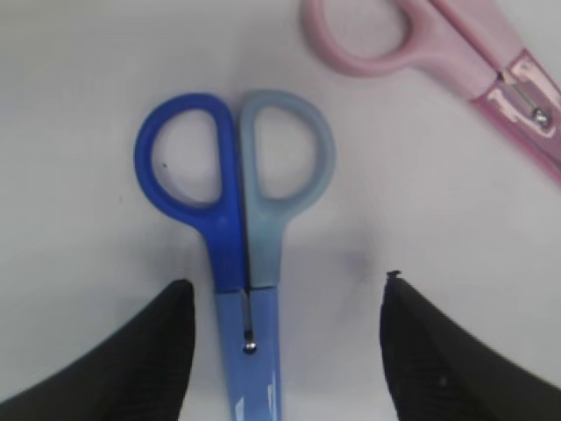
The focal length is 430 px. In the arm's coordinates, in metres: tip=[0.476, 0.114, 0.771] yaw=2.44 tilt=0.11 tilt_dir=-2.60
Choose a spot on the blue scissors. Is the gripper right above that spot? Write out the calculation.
Blue scissors: at (241, 238)
Where the gripper would land: (287, 293)
Error right in the image ≈ -0.013 m
Error up in the image ≈ 0.020 m
Image right, in the arm's axes = (cos(yaw), sin(yaw)) = (cos(2.44), sin(2.44)) = (-0.764, 0.645)
Image up, in the arm's axes = (-sin(yaw), cos(yaw)) = (-0.645, -0.764)
Move = error right · image right + error up · image up = -0.013 · (-0.764, 0.645) + 0.020 · (-0.645, -0.764) = (-0.003, -0.024) m
Target = tip + move = (0.476, 0.114) + (-0.003, -0.024) = (0.473, 0.090) m
Distance to move = √((-0.003)² + (-0.024)²) = 0.024 m
Lined up (within 0.02 m)? 0.024 ≥ 0.02, so no
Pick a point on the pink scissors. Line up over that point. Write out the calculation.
Pink scissors: at (456, 45)
Where the gripper would land: (287, 293)
Error right in the image ≈ 0.042 m
Error up in the image ≈ 0.071 m
Image right, in the arm's axes = (cos(yaw), sin(yaw)) = (cos(2.44), sin(2.44)) = (-0.764, 0.645)
Image up, in the arm's axes = (-sin(yaw), cos(yaw)) = (-0.645, -0.764)
Move = error right · image right + error up · image up = 0.042 · (-0.764, 0.645) + 0.071 · (-0.645, -0.764) = (-0.078, -0.027) m
Target = tip + move = (0.476, 0.114) + (-0.078, -0.027) = (0.398, 0.087) m
Distance to move = √((-0.078)² + (-0.027)²) = 0.083 m
Lined up before moving (within 0.02 m)? 0.083 ≥ 0.02, so no
